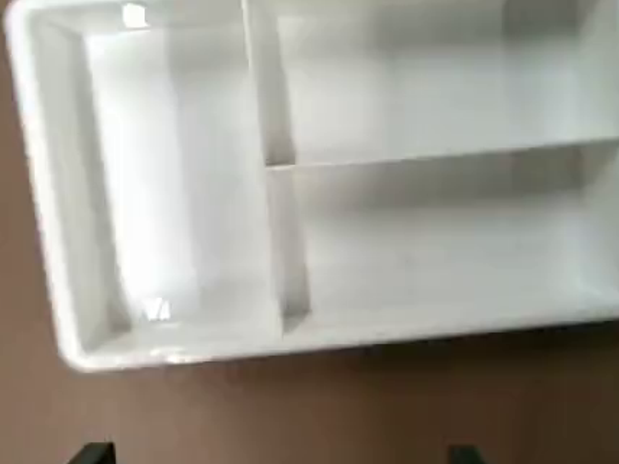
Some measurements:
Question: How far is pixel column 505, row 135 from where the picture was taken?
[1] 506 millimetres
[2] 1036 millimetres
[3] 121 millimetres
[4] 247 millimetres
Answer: [4] 247 millimetres

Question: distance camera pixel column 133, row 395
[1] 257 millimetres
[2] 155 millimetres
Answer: [1] 257 millimetres

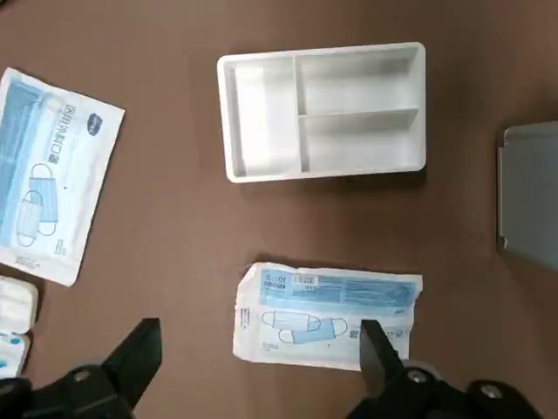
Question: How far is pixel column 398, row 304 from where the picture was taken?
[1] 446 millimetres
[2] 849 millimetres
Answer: [1] 446 millimetres

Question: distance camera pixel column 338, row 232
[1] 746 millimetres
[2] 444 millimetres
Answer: [2] 444 millimetres

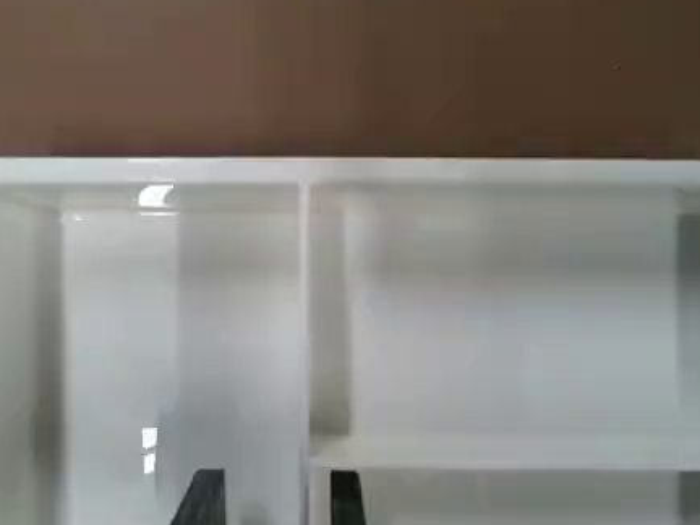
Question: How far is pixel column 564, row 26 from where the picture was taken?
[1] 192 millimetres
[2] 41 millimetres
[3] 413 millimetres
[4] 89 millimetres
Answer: [1] 192 millimetres

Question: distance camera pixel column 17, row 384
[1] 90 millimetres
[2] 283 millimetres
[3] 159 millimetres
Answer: [3] 159 millimetres

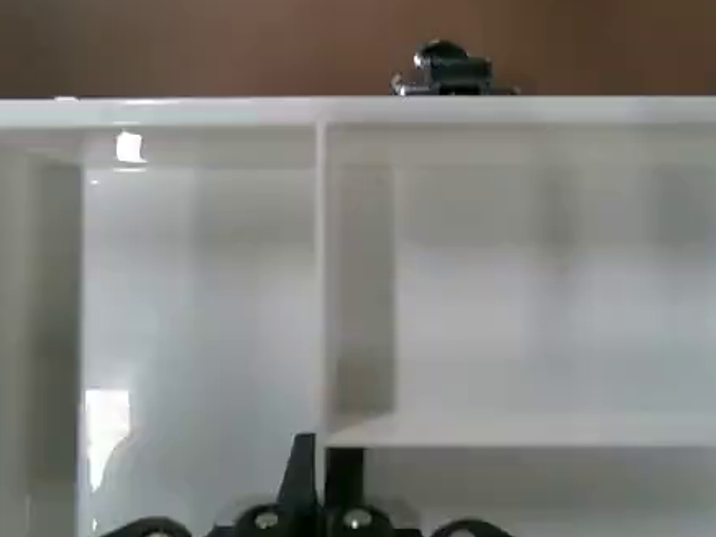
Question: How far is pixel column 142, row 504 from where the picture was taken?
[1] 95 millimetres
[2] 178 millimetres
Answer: [2] 178 millimetres

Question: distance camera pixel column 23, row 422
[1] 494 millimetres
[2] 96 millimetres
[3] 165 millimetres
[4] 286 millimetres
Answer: [3] 165 millimetres

